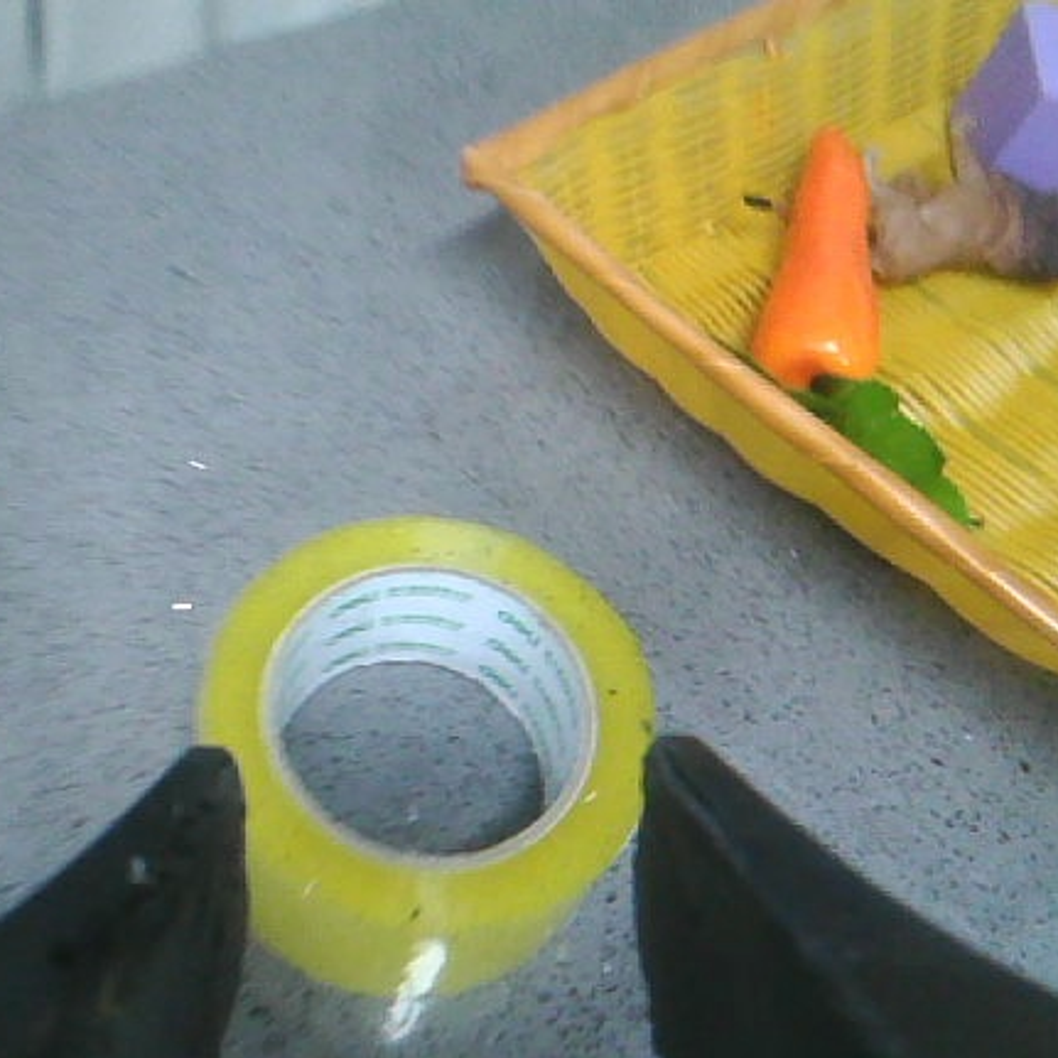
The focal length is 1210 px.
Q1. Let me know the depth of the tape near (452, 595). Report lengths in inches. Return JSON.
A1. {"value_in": 12.6}

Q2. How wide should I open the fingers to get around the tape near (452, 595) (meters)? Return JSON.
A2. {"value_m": 0.106}

